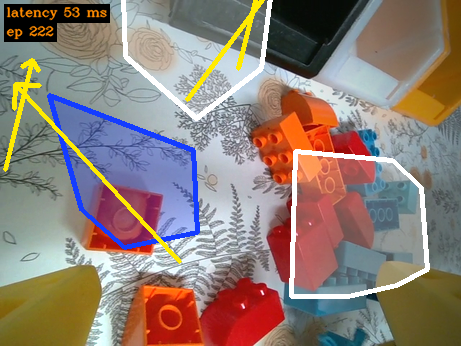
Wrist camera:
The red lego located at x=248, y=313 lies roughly 3 inches from the fingertips.
